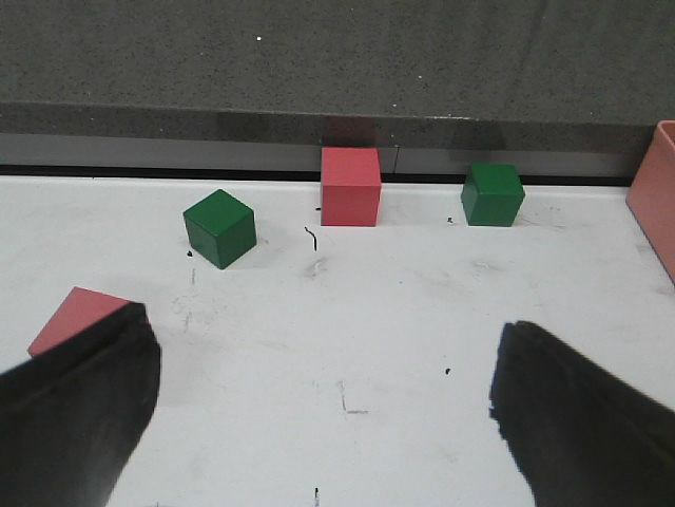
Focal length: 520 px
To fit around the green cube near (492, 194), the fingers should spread 7 centimeters.
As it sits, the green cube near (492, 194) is 5 centimeters tall.
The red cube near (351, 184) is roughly 6 centimeters across.
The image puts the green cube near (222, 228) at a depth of 48 centimeters.
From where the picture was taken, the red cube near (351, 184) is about 51 centimeters away.
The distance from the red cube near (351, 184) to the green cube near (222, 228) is 13 centimeters.
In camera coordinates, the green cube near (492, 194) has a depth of 53 centimeters.
